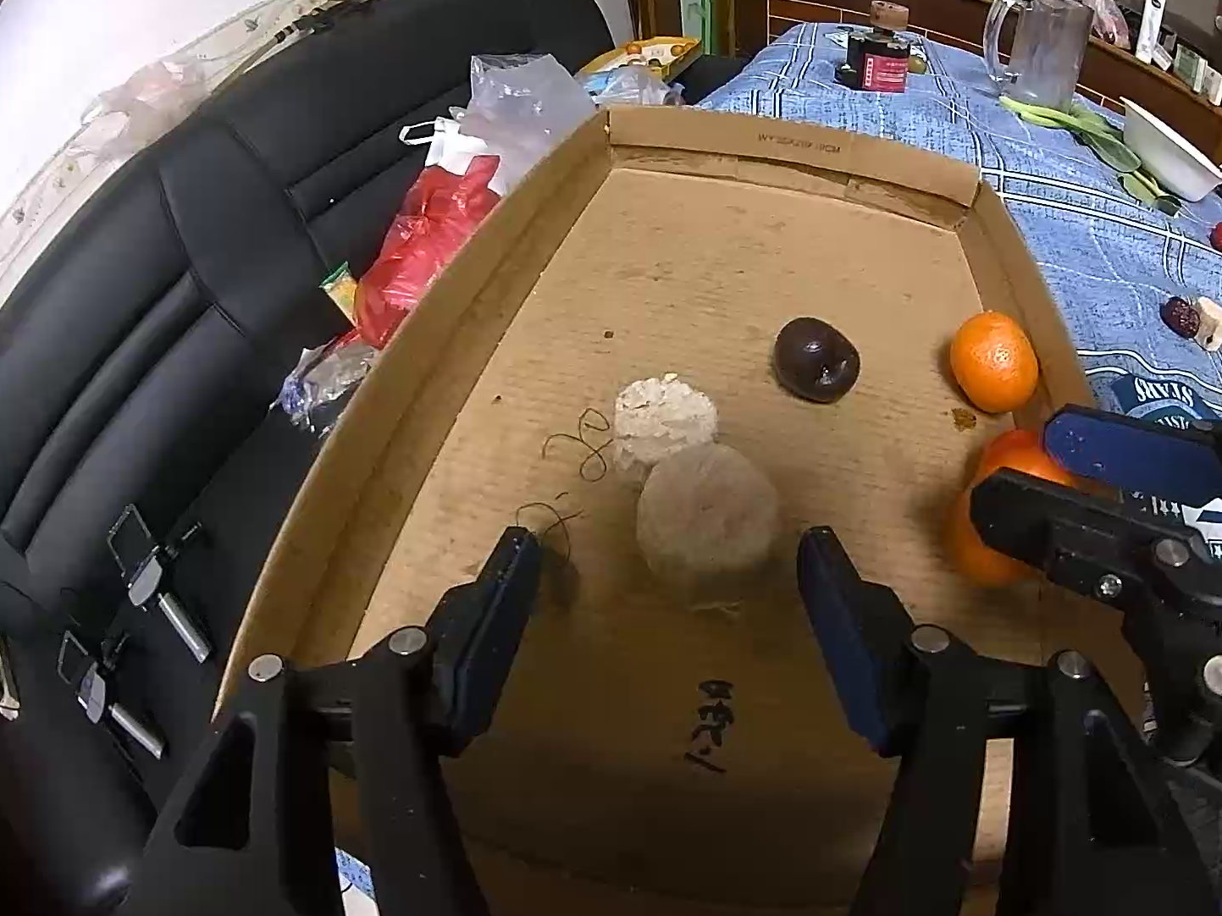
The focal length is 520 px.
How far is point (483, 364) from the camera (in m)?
0.170
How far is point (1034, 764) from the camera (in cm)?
4.6
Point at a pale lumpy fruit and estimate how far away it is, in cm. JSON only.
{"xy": [664, 418], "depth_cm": 13.2}
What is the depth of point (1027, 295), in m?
0.172
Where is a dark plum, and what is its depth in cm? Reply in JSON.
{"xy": [816, 359], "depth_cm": 14.9}
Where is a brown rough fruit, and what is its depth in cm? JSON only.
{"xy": [706, 520], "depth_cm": 10.4}
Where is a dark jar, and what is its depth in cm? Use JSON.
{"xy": [880, 63], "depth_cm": 35.0}
